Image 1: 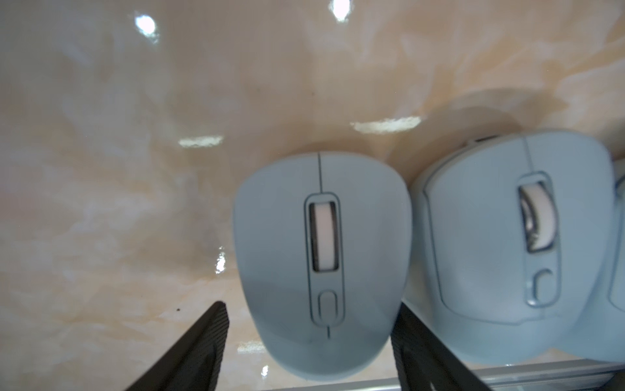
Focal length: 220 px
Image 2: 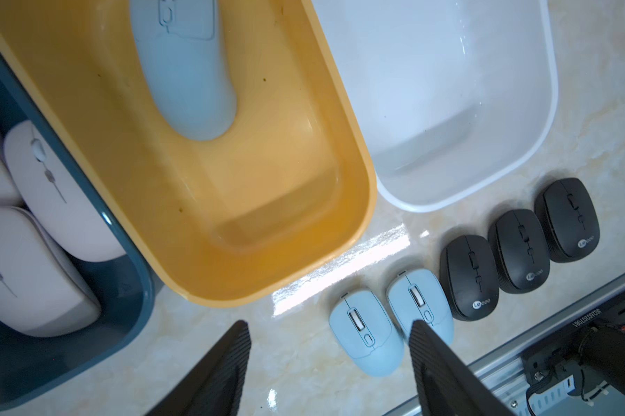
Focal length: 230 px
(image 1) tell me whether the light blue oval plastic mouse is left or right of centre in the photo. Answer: Right
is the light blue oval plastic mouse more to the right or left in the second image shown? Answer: Left
